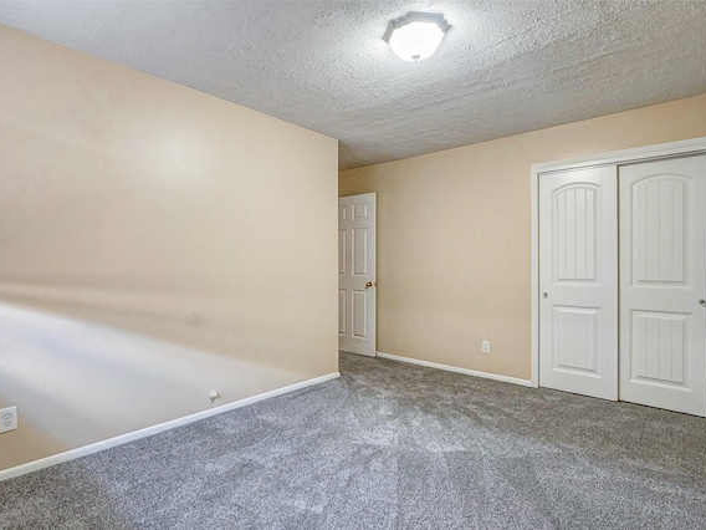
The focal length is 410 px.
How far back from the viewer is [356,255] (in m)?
5.06

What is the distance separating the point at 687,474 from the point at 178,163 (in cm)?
356

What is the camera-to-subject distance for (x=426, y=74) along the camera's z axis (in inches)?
102

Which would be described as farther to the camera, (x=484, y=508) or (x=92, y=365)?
(x=92, y=365)

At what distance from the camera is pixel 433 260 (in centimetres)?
447

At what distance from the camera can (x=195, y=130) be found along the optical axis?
2880 millimetres

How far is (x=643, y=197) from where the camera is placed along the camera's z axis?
10.7ft

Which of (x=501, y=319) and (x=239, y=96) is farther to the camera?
(x=501, y=319)

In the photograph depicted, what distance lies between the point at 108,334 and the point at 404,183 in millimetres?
3352

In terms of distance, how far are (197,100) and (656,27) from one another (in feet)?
9.10

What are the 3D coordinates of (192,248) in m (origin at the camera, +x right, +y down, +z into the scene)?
(-1.15, -0.12, 2.86)

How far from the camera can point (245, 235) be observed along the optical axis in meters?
3.21

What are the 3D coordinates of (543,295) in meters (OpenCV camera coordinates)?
(1.74, 0.28, 3.73)

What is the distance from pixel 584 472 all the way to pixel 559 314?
5.60 feet

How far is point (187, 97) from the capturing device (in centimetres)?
282

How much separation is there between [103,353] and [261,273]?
1.27 meters

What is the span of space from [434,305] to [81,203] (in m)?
3.36

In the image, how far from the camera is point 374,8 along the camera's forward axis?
1.92 m

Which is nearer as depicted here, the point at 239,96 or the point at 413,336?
the point at 239,96

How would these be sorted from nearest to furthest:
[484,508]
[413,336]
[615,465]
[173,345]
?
[484,508] < [615,465] < [173,345] < [413,336]

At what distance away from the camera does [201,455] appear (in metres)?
2.34

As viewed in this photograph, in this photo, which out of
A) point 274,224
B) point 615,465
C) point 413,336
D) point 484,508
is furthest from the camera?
point 413,336

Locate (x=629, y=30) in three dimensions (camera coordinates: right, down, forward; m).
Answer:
(1.43, -1.21, 2.13)
